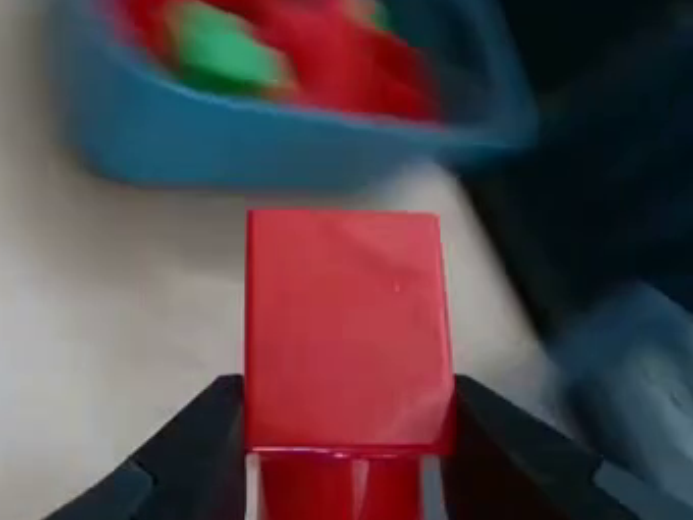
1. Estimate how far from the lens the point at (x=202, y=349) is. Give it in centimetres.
Somewhere near 26.0cm.
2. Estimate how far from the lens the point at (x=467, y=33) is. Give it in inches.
Estimated at 13.6in.
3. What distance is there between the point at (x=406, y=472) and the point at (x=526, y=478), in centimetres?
About 2.6cm, straight-line.
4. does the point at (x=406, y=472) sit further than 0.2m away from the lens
No.
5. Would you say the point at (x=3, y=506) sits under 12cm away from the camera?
No.
